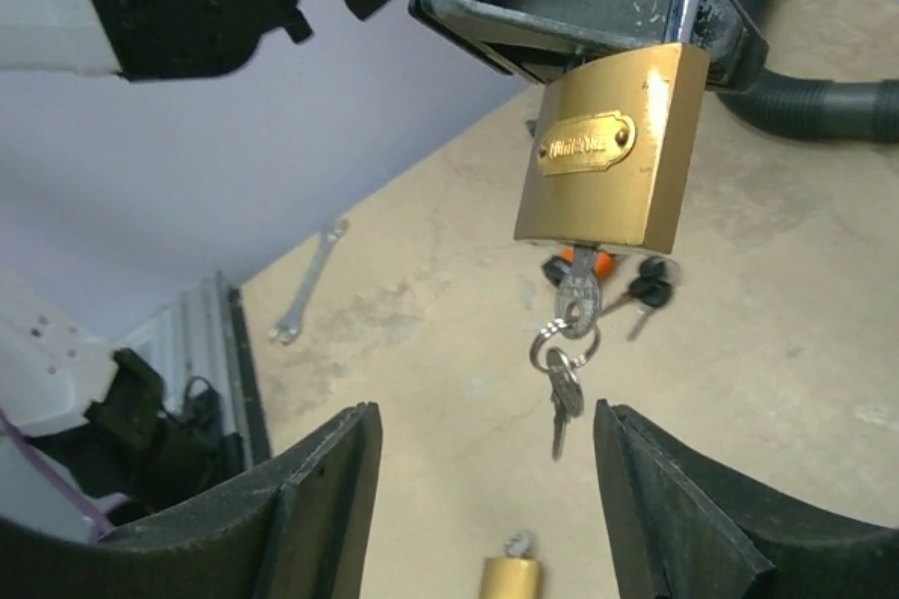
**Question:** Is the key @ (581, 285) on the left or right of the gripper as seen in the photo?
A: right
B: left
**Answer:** A: right

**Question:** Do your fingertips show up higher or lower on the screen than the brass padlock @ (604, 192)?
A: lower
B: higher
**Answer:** A: lower

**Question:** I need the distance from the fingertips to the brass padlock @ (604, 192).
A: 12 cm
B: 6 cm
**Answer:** B: 6 cm

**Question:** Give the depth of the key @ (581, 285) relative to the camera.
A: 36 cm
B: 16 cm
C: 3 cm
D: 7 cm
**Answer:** B: 16 cm

